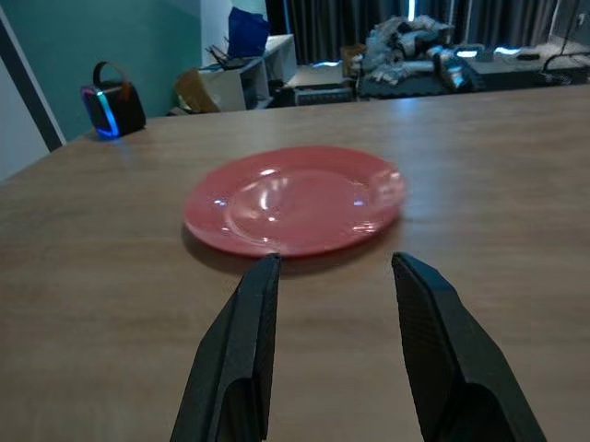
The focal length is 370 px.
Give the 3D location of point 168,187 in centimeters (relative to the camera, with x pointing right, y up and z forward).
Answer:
(-15.3, 3.9, 44.4)

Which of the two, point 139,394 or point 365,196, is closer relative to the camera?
point 139,394

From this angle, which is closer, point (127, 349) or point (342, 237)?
point (127, 349)

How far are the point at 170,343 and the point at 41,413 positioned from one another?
0.074 m

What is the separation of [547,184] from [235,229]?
29.4cm

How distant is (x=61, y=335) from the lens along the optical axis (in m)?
0.256

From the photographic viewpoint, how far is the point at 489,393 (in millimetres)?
65

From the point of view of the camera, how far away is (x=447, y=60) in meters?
1.569

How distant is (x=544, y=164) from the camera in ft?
1.242

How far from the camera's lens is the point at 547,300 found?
0.231 m

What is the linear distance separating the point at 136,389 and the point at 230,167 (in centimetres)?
26.5

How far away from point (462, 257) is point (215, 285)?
18.6 centimetres

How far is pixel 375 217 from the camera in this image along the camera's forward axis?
31.8 cm

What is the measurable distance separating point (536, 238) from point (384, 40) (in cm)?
186.1

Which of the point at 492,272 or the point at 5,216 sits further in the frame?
the point at 5,216

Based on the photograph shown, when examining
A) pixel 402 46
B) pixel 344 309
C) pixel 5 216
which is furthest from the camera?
pixel 402 46

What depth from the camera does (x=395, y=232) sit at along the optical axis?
1.025 feet

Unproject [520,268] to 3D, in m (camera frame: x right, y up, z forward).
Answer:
(0.157, -0.034, 0.258)

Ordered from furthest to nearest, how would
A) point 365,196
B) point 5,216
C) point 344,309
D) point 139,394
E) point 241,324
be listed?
point 5,216, point 365,196, point 344,309, point 139,394, point 241,324

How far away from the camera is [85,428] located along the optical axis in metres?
0.198

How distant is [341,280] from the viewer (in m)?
0.271

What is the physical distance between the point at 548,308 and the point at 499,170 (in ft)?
0.635

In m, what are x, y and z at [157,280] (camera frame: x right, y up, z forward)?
(-0.111, -0.048, 0.295)
